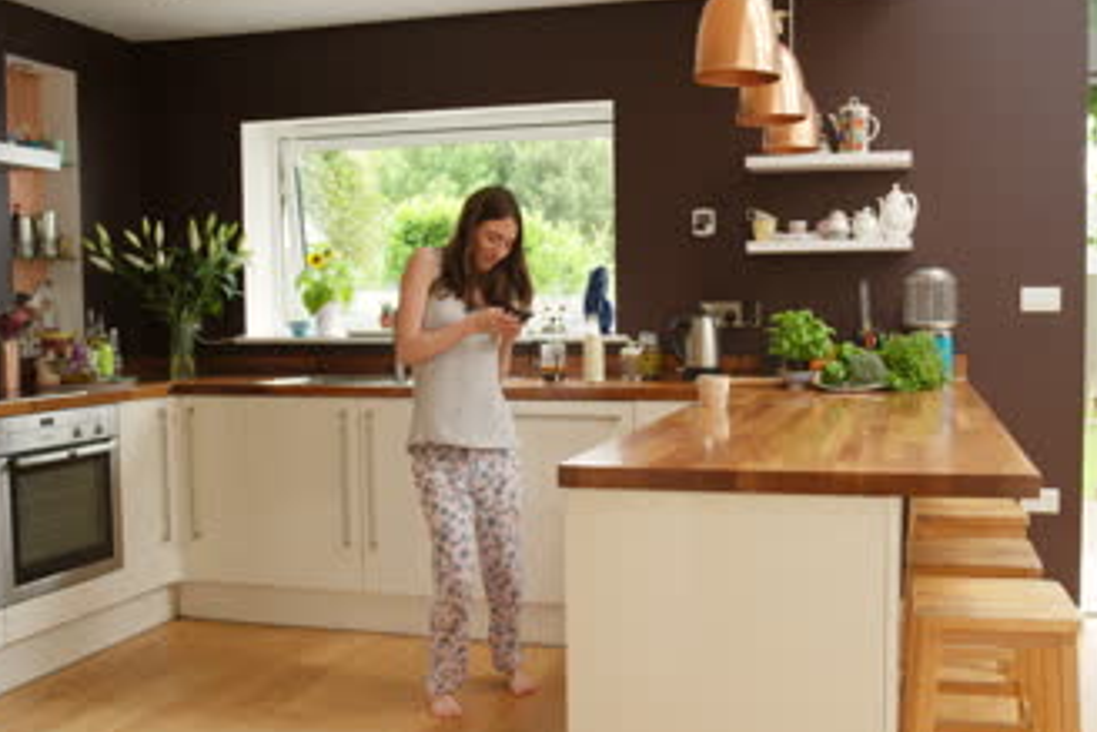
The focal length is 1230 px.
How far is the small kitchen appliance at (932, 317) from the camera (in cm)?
434.0
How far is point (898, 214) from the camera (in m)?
4.277
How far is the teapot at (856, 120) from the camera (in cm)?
427.3
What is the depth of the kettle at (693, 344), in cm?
434.0
